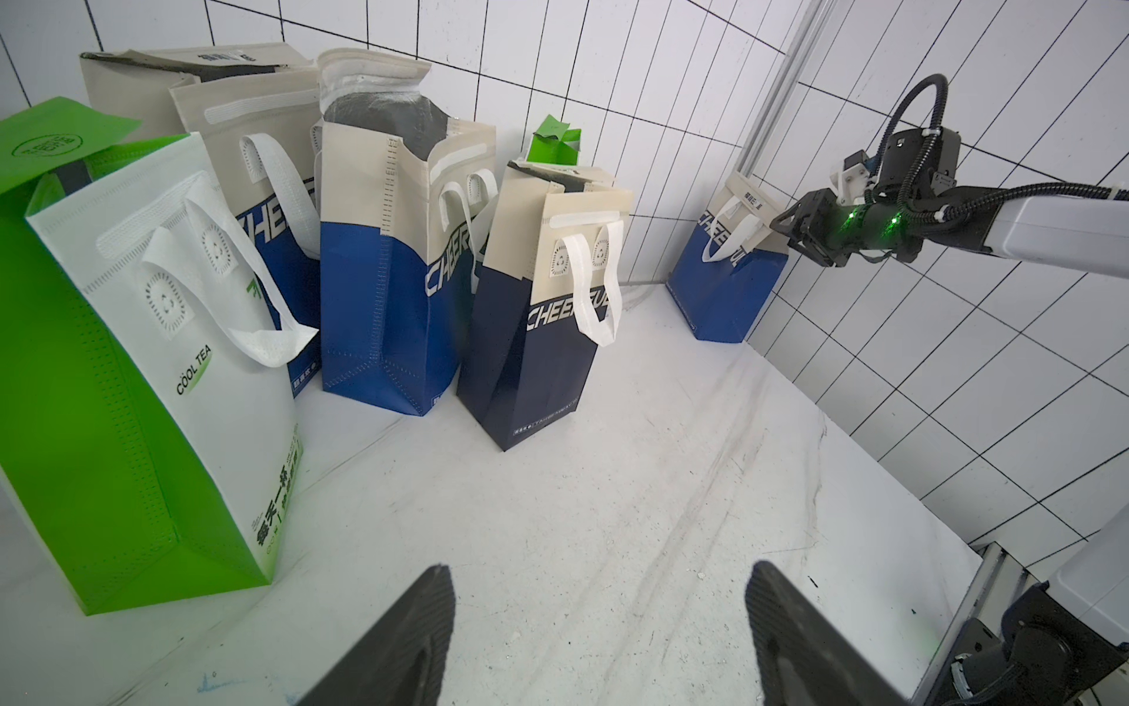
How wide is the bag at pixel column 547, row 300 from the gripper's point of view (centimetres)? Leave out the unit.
14.9
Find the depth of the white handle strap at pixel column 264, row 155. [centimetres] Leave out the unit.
31.8
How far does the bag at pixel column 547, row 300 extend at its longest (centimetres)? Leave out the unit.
27.8
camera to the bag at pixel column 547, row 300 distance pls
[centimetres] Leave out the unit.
36.6
